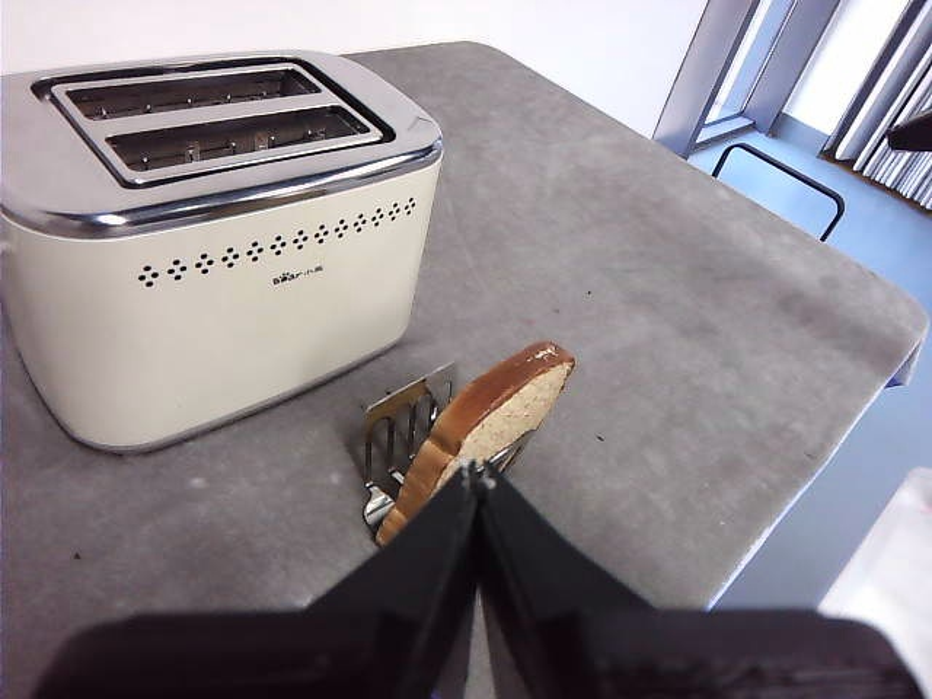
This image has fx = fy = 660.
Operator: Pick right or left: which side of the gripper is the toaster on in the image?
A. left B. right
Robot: A.
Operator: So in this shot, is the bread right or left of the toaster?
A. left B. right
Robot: B.
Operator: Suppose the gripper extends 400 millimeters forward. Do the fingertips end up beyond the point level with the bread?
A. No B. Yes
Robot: B.
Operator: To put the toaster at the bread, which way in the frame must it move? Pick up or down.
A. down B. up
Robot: A.
